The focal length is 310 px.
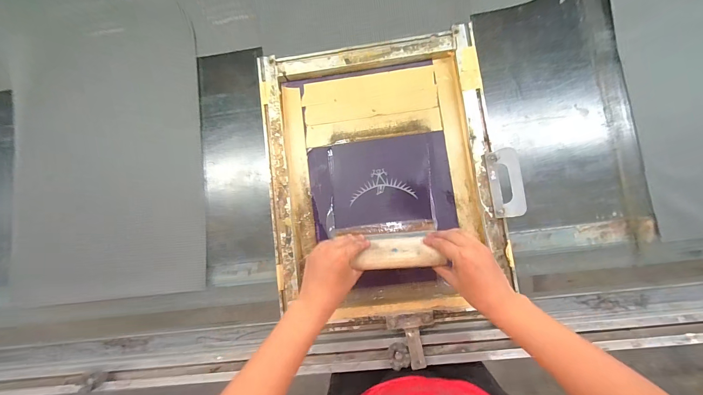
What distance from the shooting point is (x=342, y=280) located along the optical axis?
17.38 inches

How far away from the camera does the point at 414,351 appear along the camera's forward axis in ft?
1.685

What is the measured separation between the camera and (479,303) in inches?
16.58

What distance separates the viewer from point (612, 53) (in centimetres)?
56.7

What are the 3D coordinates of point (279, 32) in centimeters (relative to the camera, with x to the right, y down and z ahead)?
(-14.9, -34.3, 63.9)

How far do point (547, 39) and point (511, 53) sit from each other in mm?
71

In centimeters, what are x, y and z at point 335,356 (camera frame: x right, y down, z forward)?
(-2.8, 28.4, 54.9)

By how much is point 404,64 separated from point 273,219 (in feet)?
1.282

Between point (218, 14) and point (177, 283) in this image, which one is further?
point (177, 283)

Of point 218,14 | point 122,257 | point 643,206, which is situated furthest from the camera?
point 122,257

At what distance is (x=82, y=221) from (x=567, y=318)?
1097 mm

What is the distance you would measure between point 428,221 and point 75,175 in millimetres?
870

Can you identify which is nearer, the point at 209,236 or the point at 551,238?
the point at 551,238

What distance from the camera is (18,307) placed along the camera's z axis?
0.681 metres

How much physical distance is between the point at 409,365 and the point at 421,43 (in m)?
0.576

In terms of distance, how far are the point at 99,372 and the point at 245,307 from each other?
2.357 feet

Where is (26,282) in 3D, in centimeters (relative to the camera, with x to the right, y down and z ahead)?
(-71.1, 18.6, 67.0)

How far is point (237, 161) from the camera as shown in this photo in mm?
619

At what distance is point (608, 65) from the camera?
0.568 metres

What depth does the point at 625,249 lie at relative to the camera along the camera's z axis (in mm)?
537

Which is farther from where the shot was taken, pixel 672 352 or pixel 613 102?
pixel 672 352

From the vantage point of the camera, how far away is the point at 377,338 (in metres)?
0.546

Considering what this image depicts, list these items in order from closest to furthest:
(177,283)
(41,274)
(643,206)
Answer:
(643,206) < (41,274) < (177,283)
